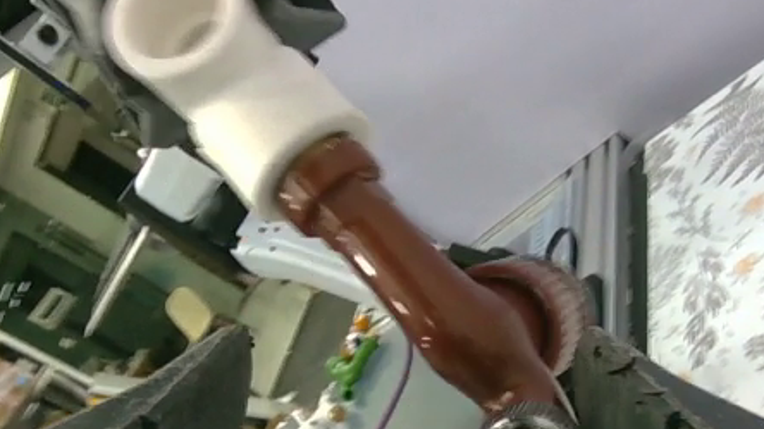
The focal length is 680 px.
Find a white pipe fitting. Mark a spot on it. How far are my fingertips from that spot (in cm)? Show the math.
Where the fingertips would meet: at (410, 342), depth ~ 14.9 cm
White pipe fitting: at (184, 28), depth ~ 16.6 cm
Forward = object depth - fingertip depth = 16.6 - 14.9 = 1.7 cm
Right of the fingertips ~ -5.6 cm
Down from the fingertips ~ -7.5 cm
Distance = sqrt(forward**2 + right**2 + down**2) = sqrt(1.7**2 + (-5.6)**2 + (-7.5)**2) = 9.5 cm
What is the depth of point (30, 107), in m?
4.523
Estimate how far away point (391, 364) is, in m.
0.916
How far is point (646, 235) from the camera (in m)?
0.604
